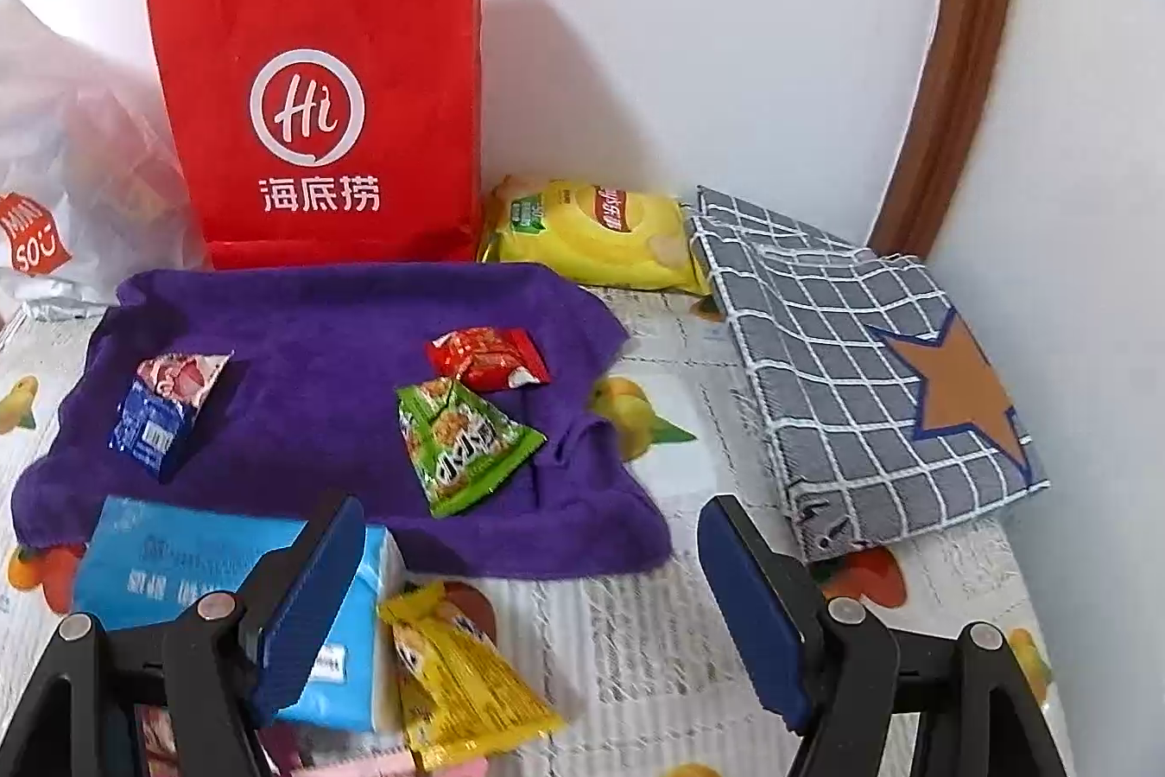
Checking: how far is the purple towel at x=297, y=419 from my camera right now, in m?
Depth: 0.305 m.
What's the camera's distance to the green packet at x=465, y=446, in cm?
26.7 cm from the camera.
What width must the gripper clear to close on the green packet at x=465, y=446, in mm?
About 58 mm across.
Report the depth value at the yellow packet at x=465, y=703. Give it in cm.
That's 17.2 cm.
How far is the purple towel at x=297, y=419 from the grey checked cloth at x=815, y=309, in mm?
Straight line: 397 mm.
